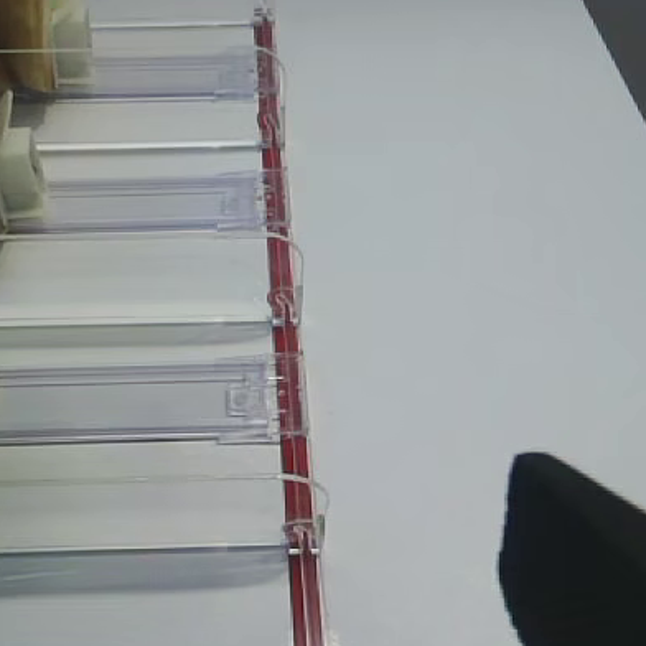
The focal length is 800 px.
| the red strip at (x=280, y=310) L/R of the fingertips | right |
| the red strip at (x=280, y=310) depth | 354 mm |
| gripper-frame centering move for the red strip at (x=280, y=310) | right 23 mm, down 56 mm |
